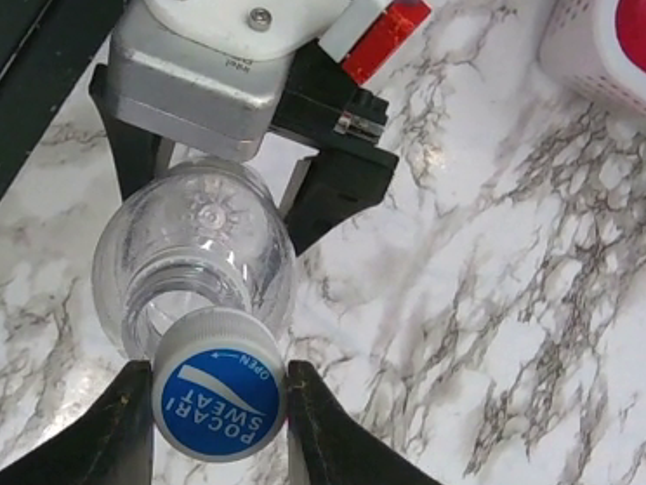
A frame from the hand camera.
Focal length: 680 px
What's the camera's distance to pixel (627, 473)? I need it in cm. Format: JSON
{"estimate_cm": 56.9}
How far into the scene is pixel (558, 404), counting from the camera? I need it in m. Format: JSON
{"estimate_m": 0.540}
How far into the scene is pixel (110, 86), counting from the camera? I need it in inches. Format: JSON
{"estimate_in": 6.5}
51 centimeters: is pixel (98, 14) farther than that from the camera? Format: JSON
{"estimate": false}
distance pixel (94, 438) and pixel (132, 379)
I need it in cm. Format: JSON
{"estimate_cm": 3.1}
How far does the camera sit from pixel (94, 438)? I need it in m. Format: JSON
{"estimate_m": 0.094}
